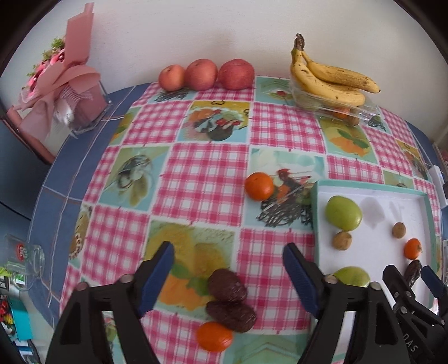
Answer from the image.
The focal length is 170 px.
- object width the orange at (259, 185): 3.4 centimeters
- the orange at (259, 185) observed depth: 19.8 centimeters
